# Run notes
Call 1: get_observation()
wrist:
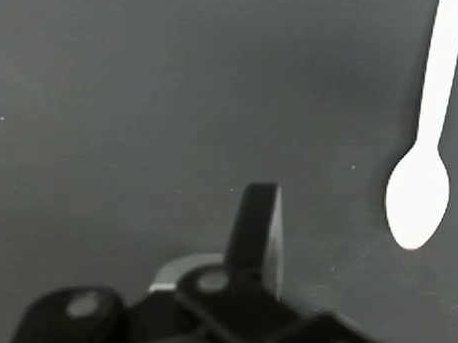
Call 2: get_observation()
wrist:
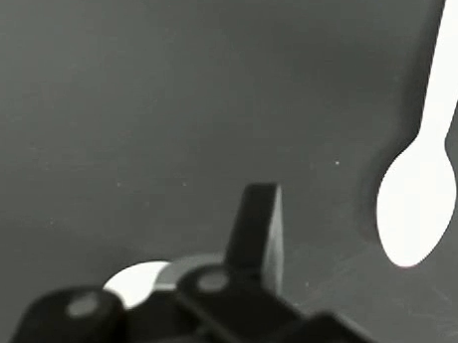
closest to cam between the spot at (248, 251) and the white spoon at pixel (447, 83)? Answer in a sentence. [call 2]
That's the spot at (248, 251).
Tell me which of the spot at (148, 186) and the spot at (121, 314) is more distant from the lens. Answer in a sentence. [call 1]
I think the spot at (148, 186).
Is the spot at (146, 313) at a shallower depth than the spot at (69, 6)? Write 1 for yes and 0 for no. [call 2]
1
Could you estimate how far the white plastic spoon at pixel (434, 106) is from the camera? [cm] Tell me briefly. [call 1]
36 cm.
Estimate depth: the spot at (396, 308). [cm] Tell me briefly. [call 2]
33 cm from the camera.
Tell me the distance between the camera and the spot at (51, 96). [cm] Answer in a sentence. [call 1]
Its depth is about 39 cm.
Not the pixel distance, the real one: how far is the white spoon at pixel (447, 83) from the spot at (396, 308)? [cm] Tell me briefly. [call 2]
Around 11 cm.
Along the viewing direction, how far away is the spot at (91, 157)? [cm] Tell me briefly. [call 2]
About 32 cm from the camera.
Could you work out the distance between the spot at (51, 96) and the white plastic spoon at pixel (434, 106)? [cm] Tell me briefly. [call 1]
Best guess: 20 cm.
